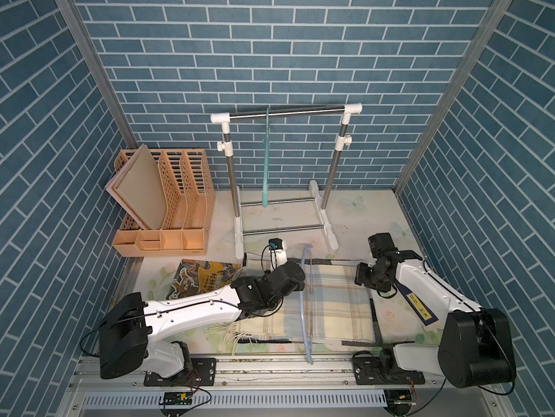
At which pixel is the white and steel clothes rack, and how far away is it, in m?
(254, 216), 1.139 m
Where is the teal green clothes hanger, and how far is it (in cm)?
(265, 198), 74.3 cm
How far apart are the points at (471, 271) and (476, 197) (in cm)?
24.1
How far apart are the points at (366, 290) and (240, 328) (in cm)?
44.6
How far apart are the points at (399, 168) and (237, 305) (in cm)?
102.6
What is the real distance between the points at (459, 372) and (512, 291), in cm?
43.8
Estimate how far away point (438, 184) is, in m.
0.983
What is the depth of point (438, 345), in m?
0.470
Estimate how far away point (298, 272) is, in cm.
57.9
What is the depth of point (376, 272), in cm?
72.8
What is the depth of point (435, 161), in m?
1.005
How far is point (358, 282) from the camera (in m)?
0.797
